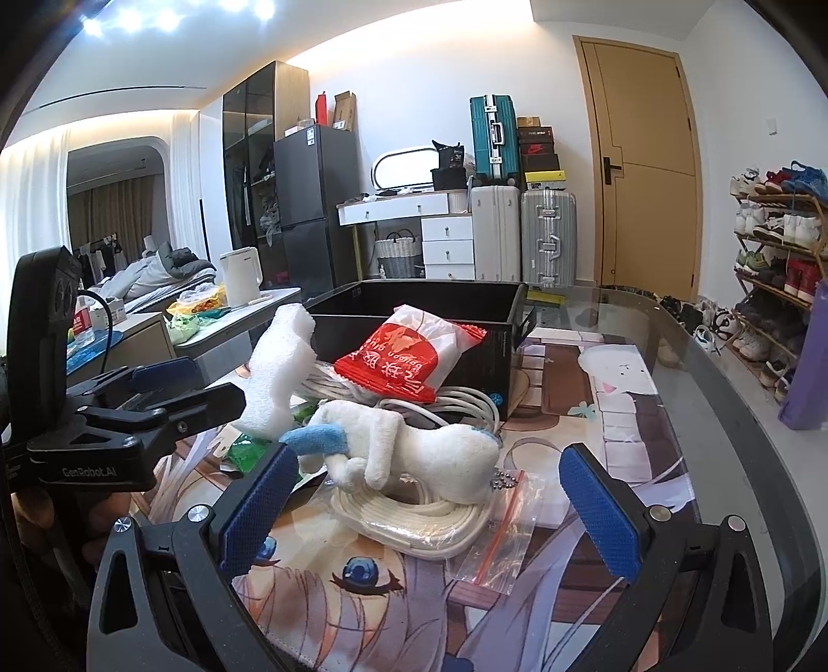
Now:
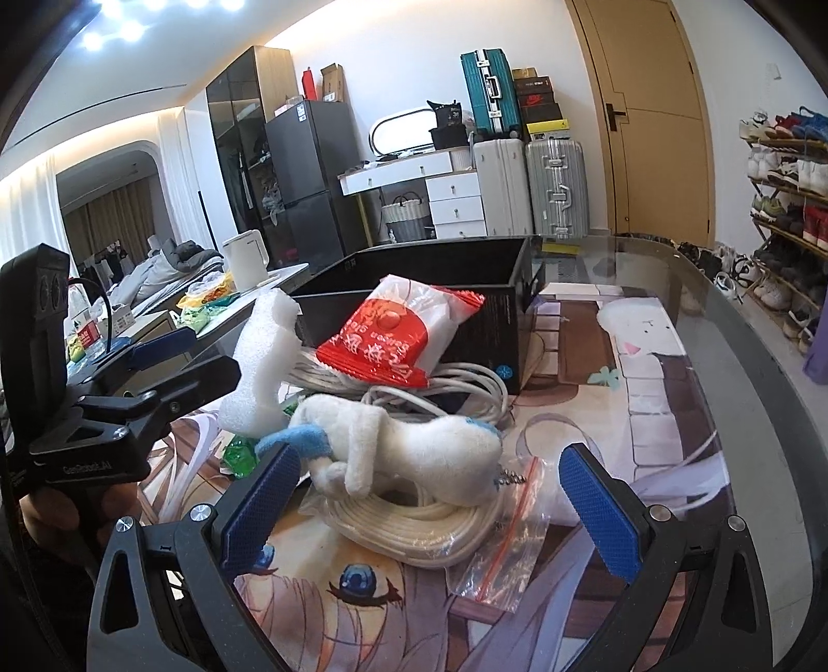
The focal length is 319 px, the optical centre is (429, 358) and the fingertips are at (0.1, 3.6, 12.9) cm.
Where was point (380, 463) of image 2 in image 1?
[394, 461]
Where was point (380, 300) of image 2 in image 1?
[396, 324]
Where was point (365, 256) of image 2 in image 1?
[371, 286]
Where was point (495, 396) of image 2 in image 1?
[489, 417]
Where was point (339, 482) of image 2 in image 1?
[358, 474]
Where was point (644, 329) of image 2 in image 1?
[621, 371]
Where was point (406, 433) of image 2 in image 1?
[419, 437]
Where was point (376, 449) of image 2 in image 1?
[393, 448]
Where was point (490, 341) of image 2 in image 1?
[486, 371]
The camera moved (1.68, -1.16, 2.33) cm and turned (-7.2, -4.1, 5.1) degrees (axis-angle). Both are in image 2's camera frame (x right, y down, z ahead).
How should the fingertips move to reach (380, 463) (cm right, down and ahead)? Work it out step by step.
Match in image 1: (394, 461)
Lens distortion: small
With the camera's turn undone = (394, 461) rotated by (7.2, 4.1, -5.1) degrees = (425, 420)
Shift in x = 425 - 380 = 45 px
Pixels from centre = 425 - 429 = -4 px
Depth = (focal length · move right - pixels from centre · move ahead) / shift = (319 · 1.68 - (-4) · 2.33) / 45 = (535.92 - (-9.32)) / 45 = 545.24 / 45 = 12.1 cm
Right of the camera ≈ -2.0 cm
Down from the camera ≈ 4.2 cm
Offset = (right, down, depth) - fingertips = (-2.0, 4.2, 12.1) - (0.1, 3.6, 12.9) = (-2.1, 0.6, -0.8) cm
Between the fingers? maybe
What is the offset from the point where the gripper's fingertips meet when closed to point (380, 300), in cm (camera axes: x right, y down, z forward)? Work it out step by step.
Match in image 1: (396, 324)
Lens distortion: small
With the camera's turn undone = (396, 324) rotated by (7.2, 4.1, -5.1) degrees = (414, 285)
Shift in x = 414 - 380 = 34 px
Pixels from centre = 414 - 429 = -15 px
Depth = (focal length · move right - pixels from centre · move ahead) / shift = (319 · 1.68 - (-15) · 2.33) / 34 = (535.92 - (-34.95)) / 34 = 570.87 / 34 = 16.8 cm
Right of the camera = (x - centre x) · depth / focal length = (380 - 429) · 16.8 / 319 = -2.6 cm
Down from the camera = (y - centre y) · depth / focal length = (300 - 358) · 16.8 / 319 = -3.1 cm
Offset = (right, down, depth) - fingertips = (-2.6, -3.1, 16.8) - (0.1, 3.6, 12.9) = (-2.7, -6.7, 3.9) cm
Between the fingers? no
